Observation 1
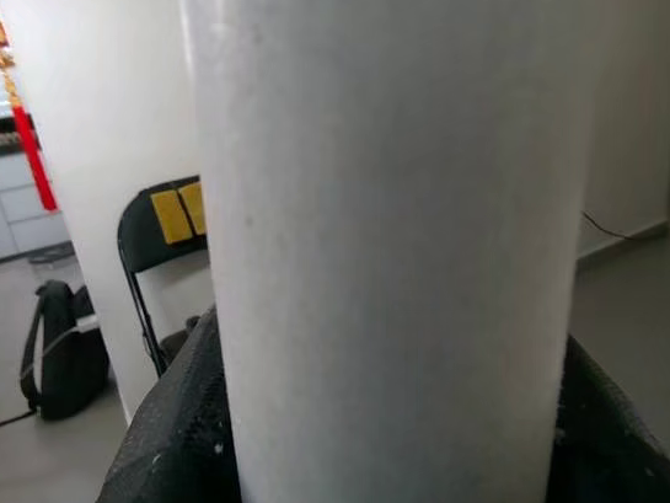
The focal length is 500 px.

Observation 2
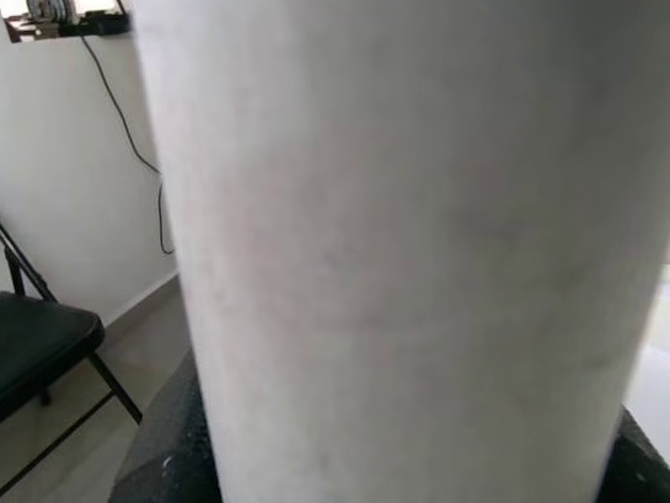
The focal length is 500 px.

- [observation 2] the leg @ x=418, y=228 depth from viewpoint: 2 inches
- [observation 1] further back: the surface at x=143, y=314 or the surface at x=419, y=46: The surface at x=143, y=314
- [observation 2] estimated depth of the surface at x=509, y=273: 2 inches
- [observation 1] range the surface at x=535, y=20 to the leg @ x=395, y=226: 1 inch
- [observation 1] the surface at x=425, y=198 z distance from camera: 2 inches
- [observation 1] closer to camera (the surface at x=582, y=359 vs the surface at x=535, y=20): The surface at x=535, y=20
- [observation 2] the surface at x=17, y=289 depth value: 39 inches
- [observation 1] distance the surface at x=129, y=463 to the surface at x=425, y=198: 2 inches
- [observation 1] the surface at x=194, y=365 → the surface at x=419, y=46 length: 2 inches
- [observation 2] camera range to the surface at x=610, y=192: 2 inches
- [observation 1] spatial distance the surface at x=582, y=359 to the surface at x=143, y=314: 40 inches
